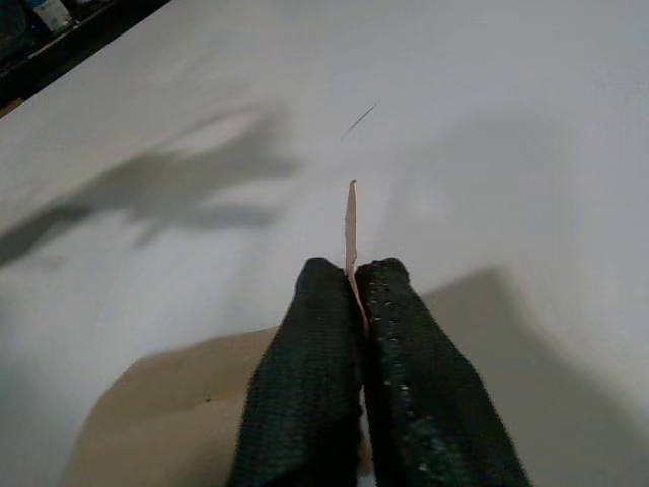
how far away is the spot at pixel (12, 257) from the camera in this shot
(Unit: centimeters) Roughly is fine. Approximately 31 cm.
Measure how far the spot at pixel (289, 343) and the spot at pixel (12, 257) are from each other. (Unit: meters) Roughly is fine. Approximately 0.33 m.
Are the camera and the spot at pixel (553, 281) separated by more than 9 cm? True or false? True.
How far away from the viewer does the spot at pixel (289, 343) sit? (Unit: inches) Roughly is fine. Approximately 3 in.
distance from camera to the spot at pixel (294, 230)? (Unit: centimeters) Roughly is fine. Approximately 20 cm.
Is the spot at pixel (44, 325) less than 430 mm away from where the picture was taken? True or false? True.
